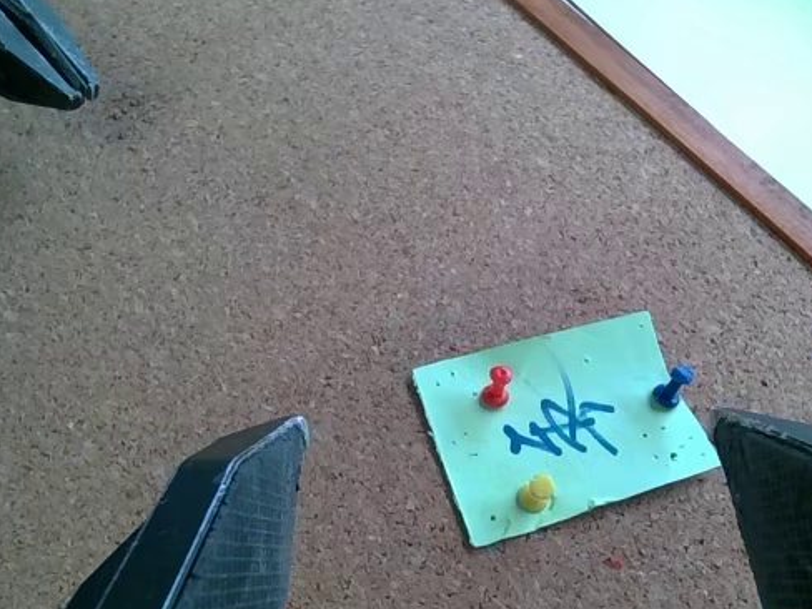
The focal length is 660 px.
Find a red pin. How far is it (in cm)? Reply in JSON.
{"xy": [496, 388], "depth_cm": 18.3}
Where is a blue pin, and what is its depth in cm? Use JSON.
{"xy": [673, 388], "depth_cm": 18.5}
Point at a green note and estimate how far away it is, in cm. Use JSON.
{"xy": [568, 423], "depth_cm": 18.4}
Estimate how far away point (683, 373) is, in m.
0.183
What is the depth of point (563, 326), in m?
0.200
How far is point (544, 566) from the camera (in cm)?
16.6
